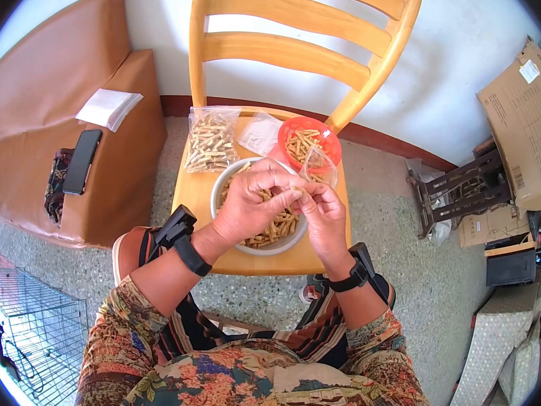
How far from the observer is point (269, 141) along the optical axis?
0.514 m

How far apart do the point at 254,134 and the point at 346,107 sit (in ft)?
0.821

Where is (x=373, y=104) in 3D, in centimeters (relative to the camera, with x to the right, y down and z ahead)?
(47.8, -45.9, 80.8)

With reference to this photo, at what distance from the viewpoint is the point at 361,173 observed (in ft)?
3.521

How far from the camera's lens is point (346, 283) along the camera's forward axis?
30.8 centimetres

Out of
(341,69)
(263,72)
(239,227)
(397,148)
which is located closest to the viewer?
(239,227)

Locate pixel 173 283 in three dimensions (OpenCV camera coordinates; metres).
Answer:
(-0.126, 0.105, 0.239)

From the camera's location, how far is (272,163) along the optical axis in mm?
280

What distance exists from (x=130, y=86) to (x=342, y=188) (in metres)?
0.676

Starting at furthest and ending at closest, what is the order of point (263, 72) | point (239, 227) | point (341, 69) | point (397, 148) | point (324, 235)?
point (397, 148) > point (263, 72) > point (341, 69) > point (324, 235) > point (239, 227)

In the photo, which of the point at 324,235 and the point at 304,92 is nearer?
the point at 324,235

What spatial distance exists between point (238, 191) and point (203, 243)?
0.269ft

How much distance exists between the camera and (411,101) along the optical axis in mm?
710

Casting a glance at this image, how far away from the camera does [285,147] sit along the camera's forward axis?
50.8 cm

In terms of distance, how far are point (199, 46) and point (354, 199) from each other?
3.086 ft

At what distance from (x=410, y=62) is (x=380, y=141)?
0.599m

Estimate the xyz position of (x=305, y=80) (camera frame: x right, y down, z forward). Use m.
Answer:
(0.141, -0.495, 0.739)

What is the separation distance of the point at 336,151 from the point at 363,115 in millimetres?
595

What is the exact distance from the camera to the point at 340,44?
504 mm

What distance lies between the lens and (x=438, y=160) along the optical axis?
110.4cm

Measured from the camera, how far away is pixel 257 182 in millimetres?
258

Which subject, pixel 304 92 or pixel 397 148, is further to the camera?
pixel 397 148
